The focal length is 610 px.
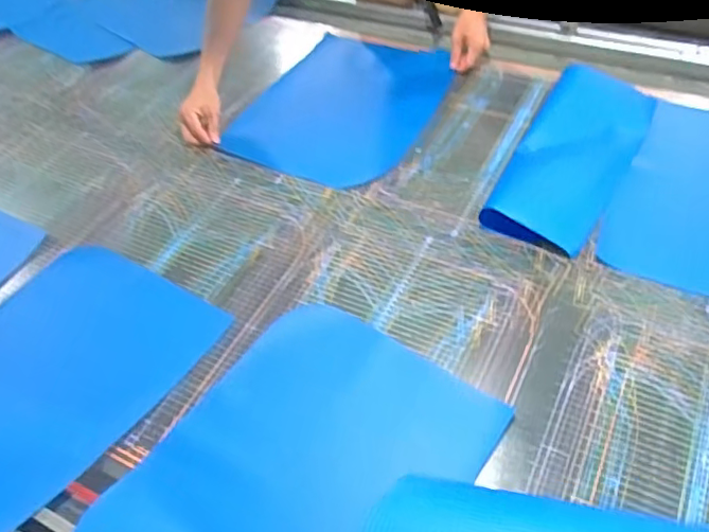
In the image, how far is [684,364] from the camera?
821 millimetres

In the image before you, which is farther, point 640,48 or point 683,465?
point 640,48

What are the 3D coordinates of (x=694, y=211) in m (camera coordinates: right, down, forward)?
(0.606, -0.097, 1.060)

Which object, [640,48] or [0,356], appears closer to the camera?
[0,356]

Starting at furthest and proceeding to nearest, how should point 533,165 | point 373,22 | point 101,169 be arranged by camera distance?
point 373,22 > point 101,169 > point 533,165

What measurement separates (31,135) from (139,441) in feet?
2.896

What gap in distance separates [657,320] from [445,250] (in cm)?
33.8

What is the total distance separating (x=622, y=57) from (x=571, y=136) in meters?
0.308

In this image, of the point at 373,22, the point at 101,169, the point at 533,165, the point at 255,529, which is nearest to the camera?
the point at 255,529

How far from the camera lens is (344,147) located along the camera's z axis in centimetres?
127.1

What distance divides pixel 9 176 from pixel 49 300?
40.3 centimetres

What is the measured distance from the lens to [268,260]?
1044 millimetres

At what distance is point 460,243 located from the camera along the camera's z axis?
3.338 feet

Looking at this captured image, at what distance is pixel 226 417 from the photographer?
0.847 m

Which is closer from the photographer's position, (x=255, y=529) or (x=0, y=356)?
(x=255, y=529)

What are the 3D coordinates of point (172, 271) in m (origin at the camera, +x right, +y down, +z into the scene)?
(-0.308, 0.010, 1.049)

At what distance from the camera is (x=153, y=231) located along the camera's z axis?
3.674ft

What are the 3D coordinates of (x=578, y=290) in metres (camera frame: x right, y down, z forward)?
(0.345, 0.038, 0.925)

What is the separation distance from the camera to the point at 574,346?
862 mm

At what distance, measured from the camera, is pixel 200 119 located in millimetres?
1266

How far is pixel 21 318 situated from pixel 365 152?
2.273 ft

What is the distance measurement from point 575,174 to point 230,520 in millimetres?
829

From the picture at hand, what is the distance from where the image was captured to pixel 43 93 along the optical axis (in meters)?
1.534
